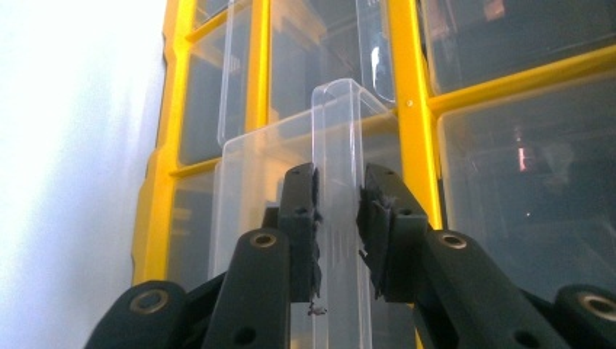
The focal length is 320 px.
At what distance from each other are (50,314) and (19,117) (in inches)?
4.78

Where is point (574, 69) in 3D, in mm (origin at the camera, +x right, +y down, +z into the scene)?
(91, -36, 107)

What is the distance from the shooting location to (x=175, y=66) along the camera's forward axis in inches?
10.32

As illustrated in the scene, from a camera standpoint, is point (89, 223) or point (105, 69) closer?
point (89, 223)

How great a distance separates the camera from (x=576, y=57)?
10.6 cm

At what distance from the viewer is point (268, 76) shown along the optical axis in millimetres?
202

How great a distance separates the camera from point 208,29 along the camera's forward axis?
10.13 inches

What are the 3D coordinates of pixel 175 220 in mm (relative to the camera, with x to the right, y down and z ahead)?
(-96, 34, 230)

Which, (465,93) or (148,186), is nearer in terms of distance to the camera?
(465,93)

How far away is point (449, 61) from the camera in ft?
0.44

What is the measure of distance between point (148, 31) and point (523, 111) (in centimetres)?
28.4

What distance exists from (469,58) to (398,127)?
4.0 cm

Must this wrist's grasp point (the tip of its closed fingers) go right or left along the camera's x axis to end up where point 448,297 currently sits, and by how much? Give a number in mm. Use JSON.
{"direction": "right", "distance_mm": 17}

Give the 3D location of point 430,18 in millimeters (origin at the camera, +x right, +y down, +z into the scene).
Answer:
(57, -72, 145)

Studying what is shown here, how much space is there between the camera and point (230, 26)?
0.22 meters

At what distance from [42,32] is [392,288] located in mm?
266

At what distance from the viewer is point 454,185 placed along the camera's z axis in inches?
5.11

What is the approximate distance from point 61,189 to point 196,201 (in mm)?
85

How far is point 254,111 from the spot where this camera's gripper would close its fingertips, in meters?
0.10

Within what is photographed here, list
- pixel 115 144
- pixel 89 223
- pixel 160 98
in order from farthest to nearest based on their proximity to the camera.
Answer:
1. pixel 160 98
2. pixel 115 144
3. pixel 89 223

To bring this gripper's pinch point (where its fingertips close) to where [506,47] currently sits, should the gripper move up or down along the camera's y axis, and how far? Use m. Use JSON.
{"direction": "up", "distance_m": 0.056}

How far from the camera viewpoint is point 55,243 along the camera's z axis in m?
0.20

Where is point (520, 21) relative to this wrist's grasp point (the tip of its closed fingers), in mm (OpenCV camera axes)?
(75, -66, 11)

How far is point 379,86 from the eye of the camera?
0.14 meters

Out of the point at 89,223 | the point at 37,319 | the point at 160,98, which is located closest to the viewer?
the point at 37,319

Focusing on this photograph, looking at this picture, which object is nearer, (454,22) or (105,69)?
(454,22)

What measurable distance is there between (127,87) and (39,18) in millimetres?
64
